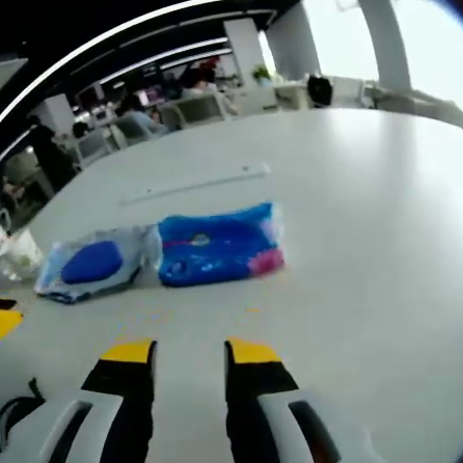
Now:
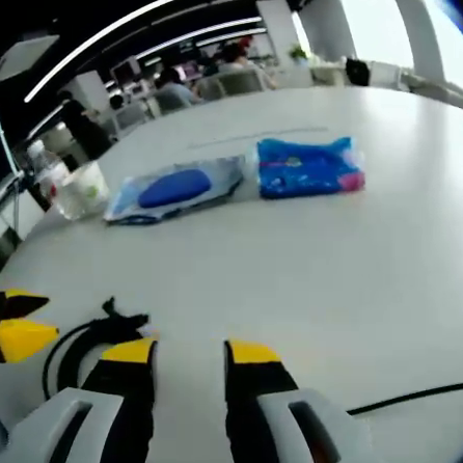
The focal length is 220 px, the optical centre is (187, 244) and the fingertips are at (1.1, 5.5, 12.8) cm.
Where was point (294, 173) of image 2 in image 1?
[198, 256]
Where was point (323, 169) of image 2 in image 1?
[234, 248]
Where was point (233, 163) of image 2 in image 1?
[143, 236]
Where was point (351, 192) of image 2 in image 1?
[265, 275]
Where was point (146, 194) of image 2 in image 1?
[68, 267]
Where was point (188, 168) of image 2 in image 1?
[106, 239]
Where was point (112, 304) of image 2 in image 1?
[35, 384]
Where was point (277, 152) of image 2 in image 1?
[181, 230]
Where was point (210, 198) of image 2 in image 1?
[113, 284]
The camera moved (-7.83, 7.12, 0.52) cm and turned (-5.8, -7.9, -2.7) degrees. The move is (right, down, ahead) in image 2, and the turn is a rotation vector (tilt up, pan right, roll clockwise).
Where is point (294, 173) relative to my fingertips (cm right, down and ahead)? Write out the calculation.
Match in image 1: (198, 256)
Lens distortion: too large to triangulate
Estimated depth ≈ 22.0 cm
Right of the camera ≈ 12.2 cm
Down from the camera ≈ -8.0 cm
From the fingertips = (right, down, depth) − fingertips = (12.2, -8.0, 22.0) − (1.1, 5.5, 12.8) = (11.1, -13.5, 9.2) cm
Would closing now pinch that exact spot? no
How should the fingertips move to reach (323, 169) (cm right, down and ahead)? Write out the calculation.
Match in image 1: (234, 248)
Lens distortion: too large to triangulate
Estimated depth ≈ 20.7 cm
Right of the camera ≈ 15.7 cm
Down from the camera ≈ -8.6 cm
From the fingertips = (right, down, depth) − fingertips = (15.7, -8.6, 20.7) − (1.1, 5.5, 12.8) = (14.6, -14.1, 7.9) cm
Would closing now pinch that exact spot? no
